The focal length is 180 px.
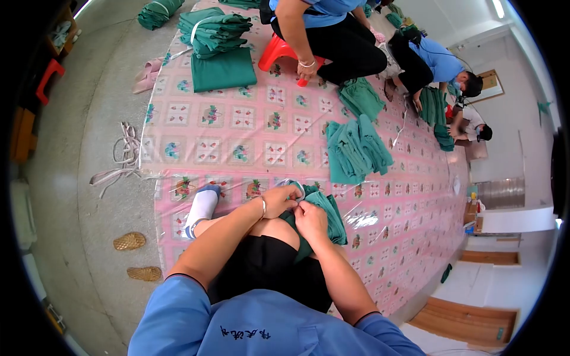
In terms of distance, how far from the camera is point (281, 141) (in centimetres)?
81.8

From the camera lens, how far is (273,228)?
38.7 cm

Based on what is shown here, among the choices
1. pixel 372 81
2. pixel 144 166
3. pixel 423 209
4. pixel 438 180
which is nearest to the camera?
pixel 144 166

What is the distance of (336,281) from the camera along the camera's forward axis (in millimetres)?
336

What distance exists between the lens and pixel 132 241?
0.666 metres

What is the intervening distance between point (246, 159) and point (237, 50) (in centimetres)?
54.6

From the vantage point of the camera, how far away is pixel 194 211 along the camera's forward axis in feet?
1.943

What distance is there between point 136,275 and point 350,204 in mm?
1312

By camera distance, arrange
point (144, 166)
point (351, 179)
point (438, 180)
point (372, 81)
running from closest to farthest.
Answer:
point (144, 166) < point (351, 179) < point (372, 81) < point (438, 180)

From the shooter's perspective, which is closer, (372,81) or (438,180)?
(372,81)

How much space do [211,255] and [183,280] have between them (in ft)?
0.247

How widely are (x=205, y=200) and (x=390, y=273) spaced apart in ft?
4.482

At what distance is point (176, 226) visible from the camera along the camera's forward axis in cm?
60.3

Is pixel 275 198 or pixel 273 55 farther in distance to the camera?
pixel 273 55

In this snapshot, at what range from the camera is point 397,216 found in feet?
3.775

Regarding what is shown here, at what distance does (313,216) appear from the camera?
414mm

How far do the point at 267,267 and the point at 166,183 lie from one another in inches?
20.96

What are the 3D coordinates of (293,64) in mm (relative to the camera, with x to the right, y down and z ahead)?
(31, -616, 901)

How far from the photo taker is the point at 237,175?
0.716m

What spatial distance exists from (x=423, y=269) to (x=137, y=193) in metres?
2.592

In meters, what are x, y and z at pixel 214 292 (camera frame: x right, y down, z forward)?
(-0.156, 0.250, 0.300)

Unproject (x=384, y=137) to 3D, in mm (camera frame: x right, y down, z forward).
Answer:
(680, -254, 1148)

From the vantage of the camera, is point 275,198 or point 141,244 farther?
point 141,244
